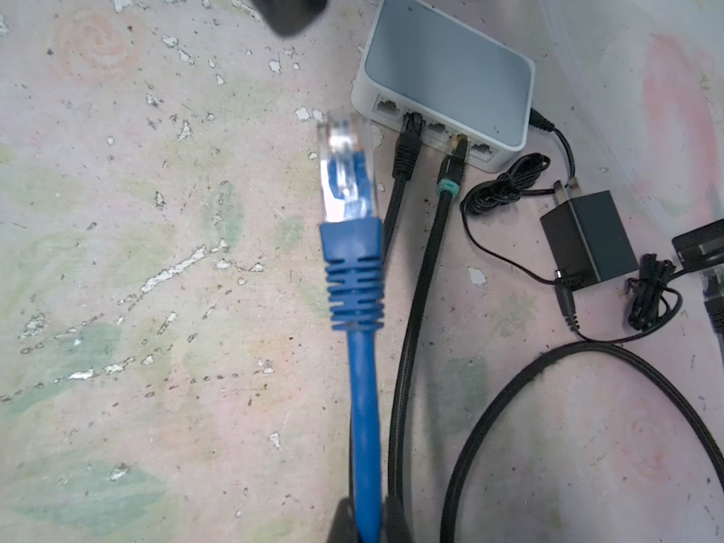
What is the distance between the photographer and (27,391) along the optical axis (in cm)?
14.8

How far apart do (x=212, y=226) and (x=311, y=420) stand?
0.10 meters

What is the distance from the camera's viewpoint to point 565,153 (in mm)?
267

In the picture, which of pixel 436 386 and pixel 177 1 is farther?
pixel 177 1

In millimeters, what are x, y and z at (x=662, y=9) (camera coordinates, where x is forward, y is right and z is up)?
(345, 264, 214)

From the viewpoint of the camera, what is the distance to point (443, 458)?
0.18 m

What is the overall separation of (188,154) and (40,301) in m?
0.09

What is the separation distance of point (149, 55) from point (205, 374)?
6.24 inches

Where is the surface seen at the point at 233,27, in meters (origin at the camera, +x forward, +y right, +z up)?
(0.222, -0.072, 0.128)

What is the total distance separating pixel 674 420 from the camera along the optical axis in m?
0.23

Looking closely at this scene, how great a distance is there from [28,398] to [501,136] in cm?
26.0

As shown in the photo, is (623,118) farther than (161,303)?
Yes

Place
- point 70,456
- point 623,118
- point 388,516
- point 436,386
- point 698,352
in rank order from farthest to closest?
point 623,118
point 698,352
point 436,386
point 70,456
point 388,516

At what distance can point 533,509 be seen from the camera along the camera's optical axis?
0.19m

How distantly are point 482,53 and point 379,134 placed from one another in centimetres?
8.1

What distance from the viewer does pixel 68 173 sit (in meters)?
0.18

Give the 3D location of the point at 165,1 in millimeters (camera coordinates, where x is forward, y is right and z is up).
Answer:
(215, -106, 136)

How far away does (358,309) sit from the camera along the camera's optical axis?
0.08 meters

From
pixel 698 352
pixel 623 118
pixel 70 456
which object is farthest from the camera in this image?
pixel 623 118

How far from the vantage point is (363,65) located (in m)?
0.21

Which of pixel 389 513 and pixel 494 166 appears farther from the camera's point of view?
pixel 494 166

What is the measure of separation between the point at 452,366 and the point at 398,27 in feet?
0.60

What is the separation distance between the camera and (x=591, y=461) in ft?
0.67
